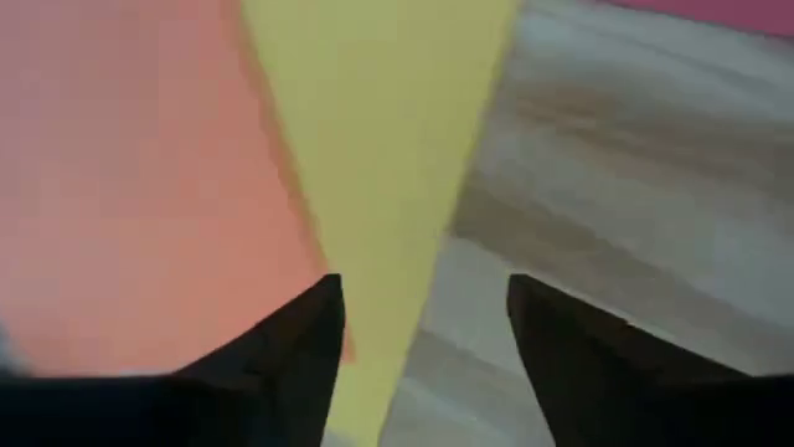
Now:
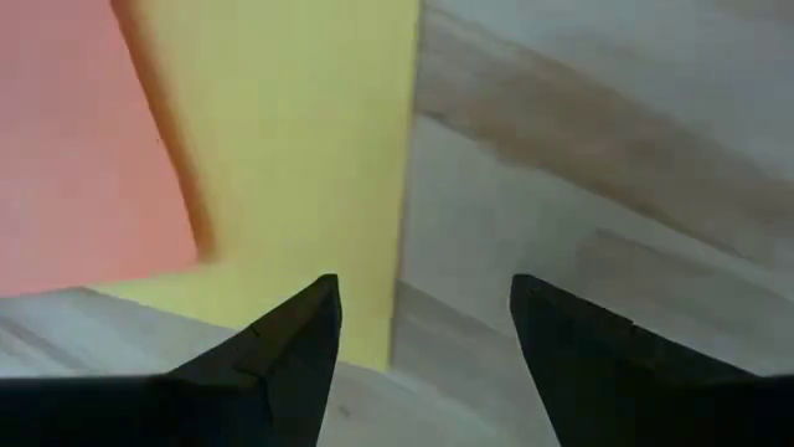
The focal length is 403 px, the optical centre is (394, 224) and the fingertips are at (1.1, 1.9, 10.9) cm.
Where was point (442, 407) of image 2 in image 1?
[468, 426]
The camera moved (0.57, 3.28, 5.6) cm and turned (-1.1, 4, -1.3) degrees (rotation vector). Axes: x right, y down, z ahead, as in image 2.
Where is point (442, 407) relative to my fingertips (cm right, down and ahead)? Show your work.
Match in image 1: (468, 426)
Lens distortion: small, but there's too little parallax to triangulate reliably
Estimated depth ≈ 12.3 cm
Right of the camera = (x - centre x) × depth / focal length = (442 - 394) × 12.3 / 403 = 1.5 cm
Down from the camera = (y - centre y) × depth / focal length = (407 - 224) × 12.3 / 403 = 5.6 cm
Offset = (right, down, depth) - fingertips = (1.5, 5.6, 12.3) - (1.1, 1.9, 10.9) = (0.4, 3.7, 1.4) cm
Between the fingers? no
